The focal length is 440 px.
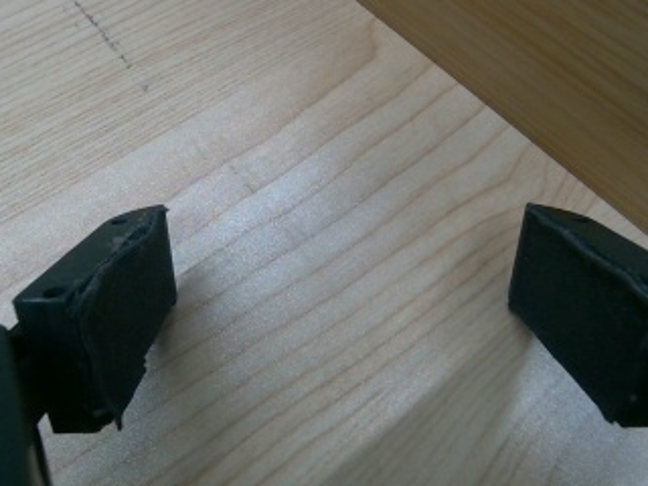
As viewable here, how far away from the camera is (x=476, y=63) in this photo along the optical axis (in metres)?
0.12

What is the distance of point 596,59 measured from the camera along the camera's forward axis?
0.09 meters

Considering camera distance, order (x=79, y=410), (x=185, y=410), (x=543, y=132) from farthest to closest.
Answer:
(x=543, y=132) > (x=185, y=410) > (x=79, y=410)

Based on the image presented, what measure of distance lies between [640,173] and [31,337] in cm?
12.3

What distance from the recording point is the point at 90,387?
0.204 feet

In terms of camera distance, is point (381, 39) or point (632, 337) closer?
point (632, 337)

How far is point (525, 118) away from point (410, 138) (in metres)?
0.03

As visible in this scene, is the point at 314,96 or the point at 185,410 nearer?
the point at 185,410

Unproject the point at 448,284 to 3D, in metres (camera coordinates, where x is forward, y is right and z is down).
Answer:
(0.103, 0.029, 0.010)

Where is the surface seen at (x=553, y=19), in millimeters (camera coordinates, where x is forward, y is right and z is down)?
(96, 50, -49)

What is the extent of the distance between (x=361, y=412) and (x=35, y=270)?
8.1 centimetres

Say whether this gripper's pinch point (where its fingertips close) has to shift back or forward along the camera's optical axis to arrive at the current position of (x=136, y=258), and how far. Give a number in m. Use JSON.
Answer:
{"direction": "back", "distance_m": 0.033}

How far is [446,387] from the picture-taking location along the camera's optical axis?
93 mm

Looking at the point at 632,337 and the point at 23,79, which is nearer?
the point at 632,337

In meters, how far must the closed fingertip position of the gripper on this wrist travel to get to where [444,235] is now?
0.03

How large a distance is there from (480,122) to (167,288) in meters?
0.09

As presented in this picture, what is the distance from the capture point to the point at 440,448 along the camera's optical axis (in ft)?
0.29

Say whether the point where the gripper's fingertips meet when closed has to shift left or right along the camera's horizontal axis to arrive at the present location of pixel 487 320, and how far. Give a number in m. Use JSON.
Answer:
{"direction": "right", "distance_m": 0.034}

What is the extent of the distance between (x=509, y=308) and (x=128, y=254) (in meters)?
0.08

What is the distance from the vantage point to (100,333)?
2.51 inches

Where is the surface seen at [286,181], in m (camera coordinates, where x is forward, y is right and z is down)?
(0.113, -0.010, -0.016)

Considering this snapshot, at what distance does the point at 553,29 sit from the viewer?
97 mm

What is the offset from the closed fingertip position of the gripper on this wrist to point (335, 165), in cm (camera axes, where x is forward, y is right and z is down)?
(0.8, 0.1, -1.6)

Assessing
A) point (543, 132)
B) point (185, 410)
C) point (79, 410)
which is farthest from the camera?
point (543, 132)

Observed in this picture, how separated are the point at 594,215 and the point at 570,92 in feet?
0.10

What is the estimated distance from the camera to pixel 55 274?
6.4 cm

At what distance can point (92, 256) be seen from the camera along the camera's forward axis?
6.9cm
